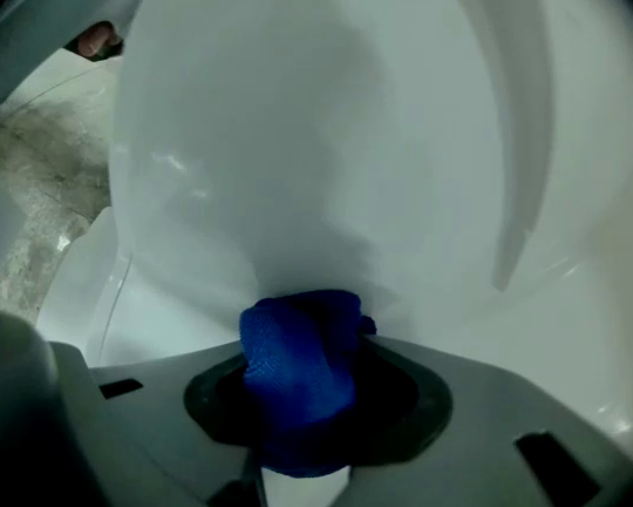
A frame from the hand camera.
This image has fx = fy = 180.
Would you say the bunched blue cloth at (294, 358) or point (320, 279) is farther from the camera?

Point (320, 279).

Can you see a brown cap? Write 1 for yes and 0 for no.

0

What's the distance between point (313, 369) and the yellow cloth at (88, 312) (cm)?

I can't tell, because I don't see any yellow cloth.

